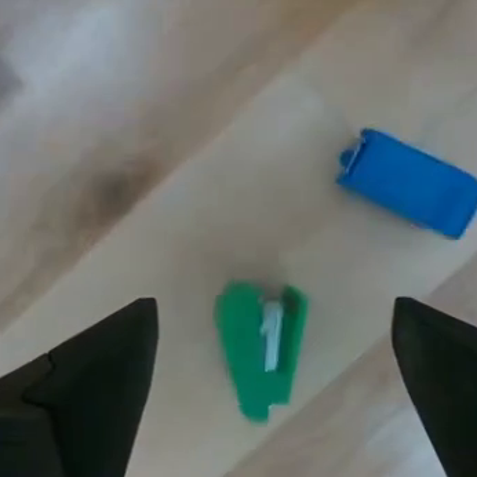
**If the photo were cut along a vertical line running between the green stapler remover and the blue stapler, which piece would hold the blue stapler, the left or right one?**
right

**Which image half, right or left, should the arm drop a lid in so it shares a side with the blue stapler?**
right

